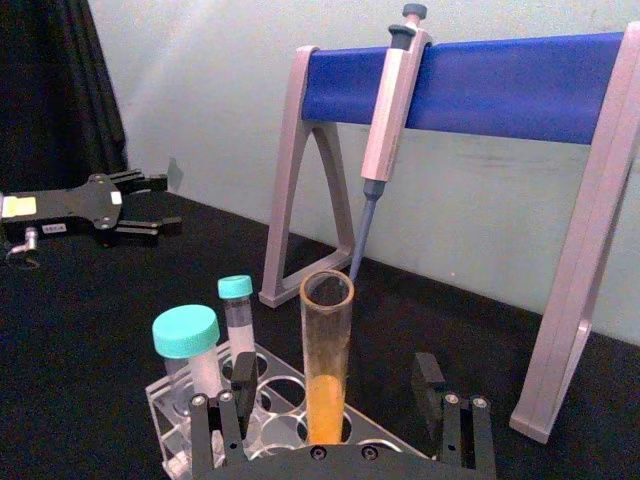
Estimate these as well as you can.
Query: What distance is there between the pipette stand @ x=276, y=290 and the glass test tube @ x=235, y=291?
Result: 19.4 cm
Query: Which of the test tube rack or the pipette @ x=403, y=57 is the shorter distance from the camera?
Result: the test tube rack
